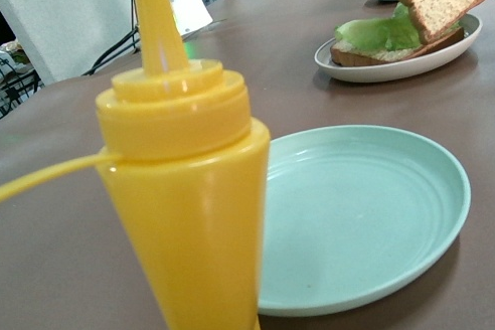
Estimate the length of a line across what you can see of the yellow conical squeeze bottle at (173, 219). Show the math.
Actual size ≈ 3.2 cm
Edge pixels: (121, 219), (263, 219)
Apparent size = 263 - 121 = 142 px
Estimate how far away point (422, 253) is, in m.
0.22
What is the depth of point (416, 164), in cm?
28.2
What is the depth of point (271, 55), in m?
0.67
